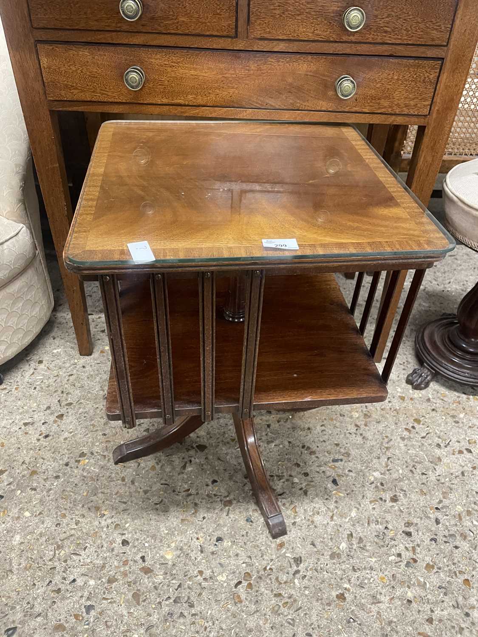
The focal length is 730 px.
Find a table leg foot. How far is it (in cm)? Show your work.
Pixel: (258, 477)
Opposite edges: (236, 413), (279, 537)
Span in pixels = sqrt((279 - 236)^2 + (537 - 413)^2) = 131 px
Real span: about 23.9 cm
Distance = focal length * real span / span in pixels = 730 * 23.9 / 131 = 133.2 cm
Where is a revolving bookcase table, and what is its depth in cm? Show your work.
Pixel: (239, 274)
Opposite edges: (109, 383), (386, 166)
Span in pixels = sqrt((386 - 109)^2 + (383 - 166)^2) = 352 px
Real span: about 54.7 cm
Distance = focal length * real span / span in pixels = 730 * 54.7 / 352 = 113.4 cm
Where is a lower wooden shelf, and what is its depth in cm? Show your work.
Pixel: (286, 349)
Opposite edges: (127, 349), (366, 349)
Span in pixels = 366 - 127 = 239 px
Real span: about 40.0 cm
Distance = focal length * real span / span in pixels = 730 * 40.0 / 239 = 122.2 cm
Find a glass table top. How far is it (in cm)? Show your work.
Pixel: (243, 197)
Opposite edges: (83, 194), (450, 235)
Span in pixels = sqrt((450 - 83)^2 + (235 - 194)^2) = 369 px
Real span: about 54.9 cm
Distance = focal length * real span / span in pixels = 730 * 54.9 / 369 = 108.6 cm
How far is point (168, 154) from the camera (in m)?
1.181
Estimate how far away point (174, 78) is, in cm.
125.9
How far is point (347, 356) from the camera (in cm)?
121.1
